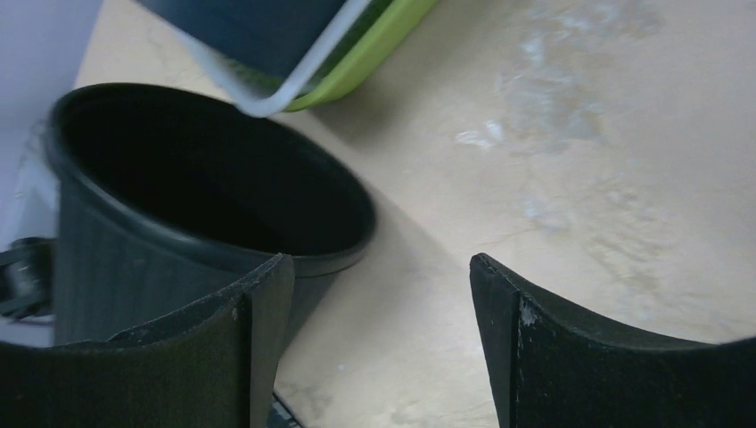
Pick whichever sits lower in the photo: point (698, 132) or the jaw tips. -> the jaw tips
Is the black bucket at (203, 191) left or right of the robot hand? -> left
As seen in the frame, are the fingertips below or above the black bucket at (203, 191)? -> below
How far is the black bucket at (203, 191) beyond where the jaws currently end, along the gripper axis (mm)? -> around 190 millimeters
